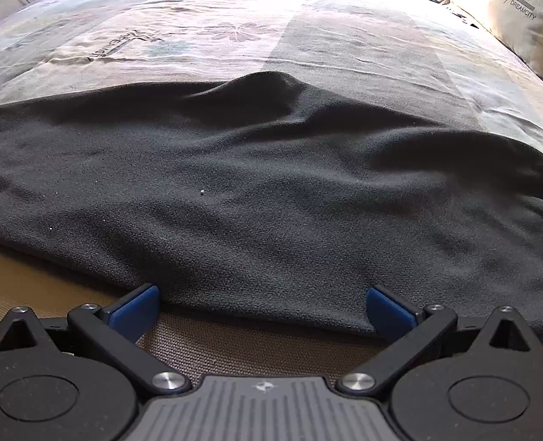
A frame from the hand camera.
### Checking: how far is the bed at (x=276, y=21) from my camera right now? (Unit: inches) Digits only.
17.4

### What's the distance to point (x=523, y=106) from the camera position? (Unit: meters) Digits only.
0.349

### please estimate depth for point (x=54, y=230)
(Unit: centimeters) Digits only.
15.4

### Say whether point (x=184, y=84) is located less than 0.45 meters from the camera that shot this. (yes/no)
yes

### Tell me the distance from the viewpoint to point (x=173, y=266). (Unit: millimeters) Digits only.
152

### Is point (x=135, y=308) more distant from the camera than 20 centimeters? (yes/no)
no

